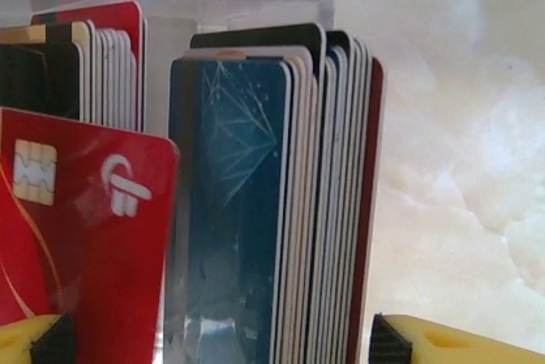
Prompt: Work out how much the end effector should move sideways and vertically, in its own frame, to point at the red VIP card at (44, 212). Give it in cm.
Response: 3.2 to the left; 2.3 up

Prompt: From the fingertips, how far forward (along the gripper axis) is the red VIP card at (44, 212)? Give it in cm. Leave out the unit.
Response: 0.8

